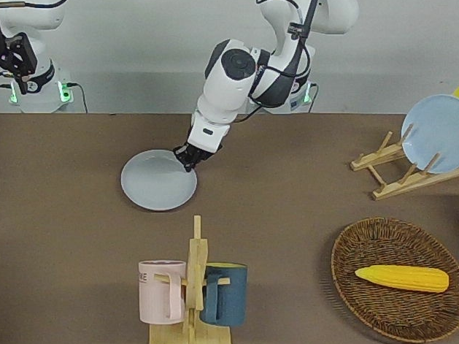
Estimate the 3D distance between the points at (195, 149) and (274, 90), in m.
0.224
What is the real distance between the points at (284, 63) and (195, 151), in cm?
27.6
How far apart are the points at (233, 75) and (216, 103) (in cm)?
7.0
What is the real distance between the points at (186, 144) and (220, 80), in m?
0.221
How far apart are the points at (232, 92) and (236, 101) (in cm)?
3.0
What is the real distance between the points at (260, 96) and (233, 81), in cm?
12.6
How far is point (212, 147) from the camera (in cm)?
92.8
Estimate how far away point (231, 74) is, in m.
0.837
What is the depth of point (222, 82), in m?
0.850
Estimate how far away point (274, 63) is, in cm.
91.7
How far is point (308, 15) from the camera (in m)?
0.883
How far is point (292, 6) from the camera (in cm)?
88.5
